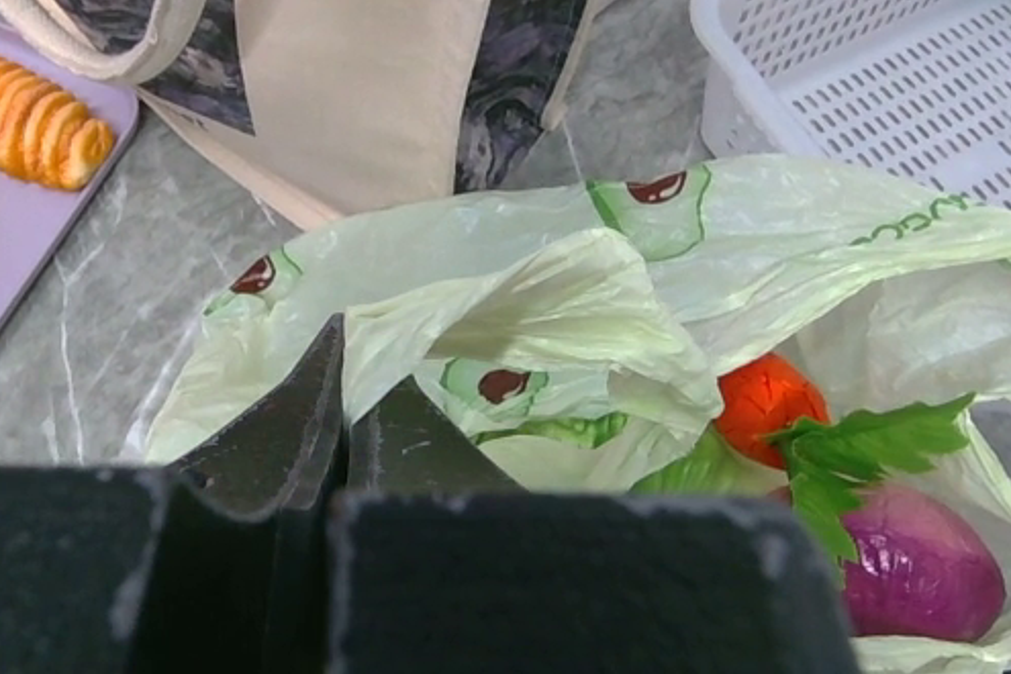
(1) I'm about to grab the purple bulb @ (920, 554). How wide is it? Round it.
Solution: 5 centimeters
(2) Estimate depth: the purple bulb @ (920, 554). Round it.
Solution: 24 centimeters
